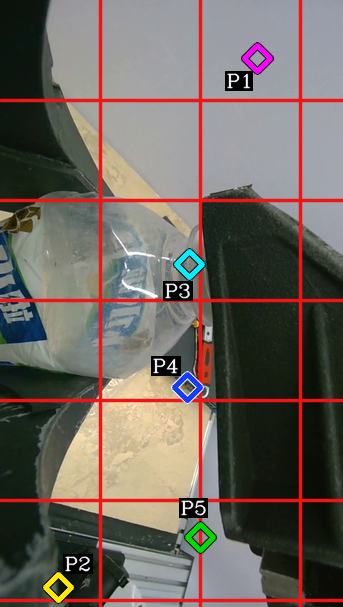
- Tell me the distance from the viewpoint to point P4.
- Approx. 750 millimetres.
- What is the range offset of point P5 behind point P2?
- Approx. 226 millimetres.
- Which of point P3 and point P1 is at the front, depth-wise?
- Point P3.
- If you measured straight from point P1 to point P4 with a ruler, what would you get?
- Approx. 661 millimetres.
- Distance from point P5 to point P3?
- Approx. 833 millimetres.
